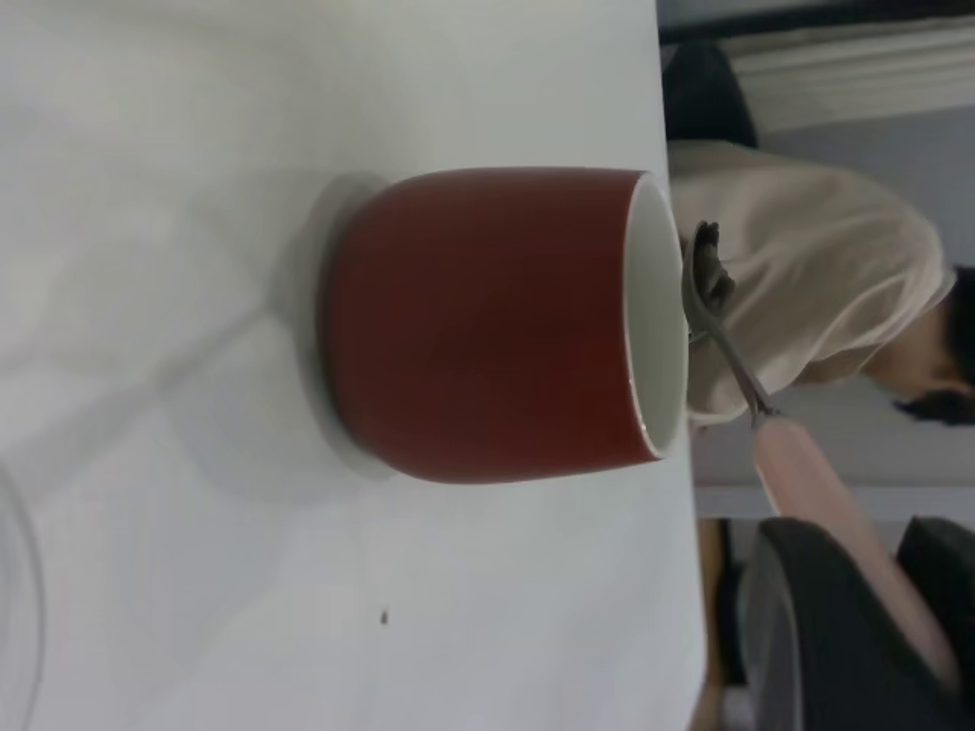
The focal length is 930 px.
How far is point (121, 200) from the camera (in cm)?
19.7
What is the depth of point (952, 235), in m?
1.26
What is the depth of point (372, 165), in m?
0.30
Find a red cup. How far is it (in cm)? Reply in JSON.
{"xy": [503, 331], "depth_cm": 23.5}
